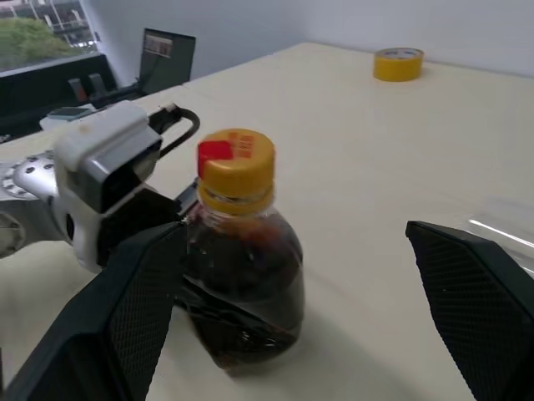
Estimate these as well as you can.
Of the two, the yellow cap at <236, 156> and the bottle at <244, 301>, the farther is the bottle.
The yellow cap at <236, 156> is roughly 2.9 centimeters across.
